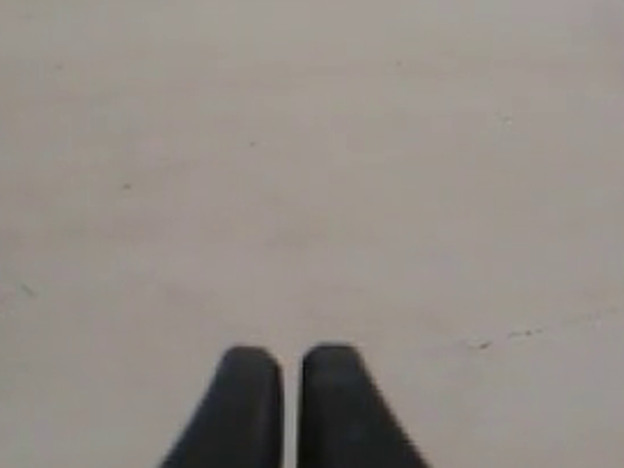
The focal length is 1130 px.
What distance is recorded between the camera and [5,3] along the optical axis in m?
0.53

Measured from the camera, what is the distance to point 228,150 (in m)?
0.42

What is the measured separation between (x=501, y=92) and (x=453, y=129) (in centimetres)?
3.0

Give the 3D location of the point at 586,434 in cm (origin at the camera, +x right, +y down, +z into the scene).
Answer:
(7.4, 5.4, 31.4)

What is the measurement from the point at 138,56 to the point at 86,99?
3.5 cm

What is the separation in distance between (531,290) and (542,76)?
0.387 ft

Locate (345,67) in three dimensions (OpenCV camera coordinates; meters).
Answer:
(0.014, -0.068, 0.459)

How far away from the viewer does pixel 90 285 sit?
0.38 meters

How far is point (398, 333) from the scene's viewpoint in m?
0.35

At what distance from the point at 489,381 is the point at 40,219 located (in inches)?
6.75

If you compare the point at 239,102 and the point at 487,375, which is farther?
the point at 239,102

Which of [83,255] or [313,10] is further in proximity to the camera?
[313,10]

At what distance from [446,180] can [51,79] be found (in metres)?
0.18

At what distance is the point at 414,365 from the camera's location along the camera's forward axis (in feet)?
1.11

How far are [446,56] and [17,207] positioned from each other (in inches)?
7.08

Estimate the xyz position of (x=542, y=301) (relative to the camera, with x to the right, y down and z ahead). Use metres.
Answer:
(0.071, 0.020, 0.352)

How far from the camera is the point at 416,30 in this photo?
0.47 metres

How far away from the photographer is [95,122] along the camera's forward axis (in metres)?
0.45

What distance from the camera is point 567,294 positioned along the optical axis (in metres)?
0.35

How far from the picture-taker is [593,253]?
0.36m
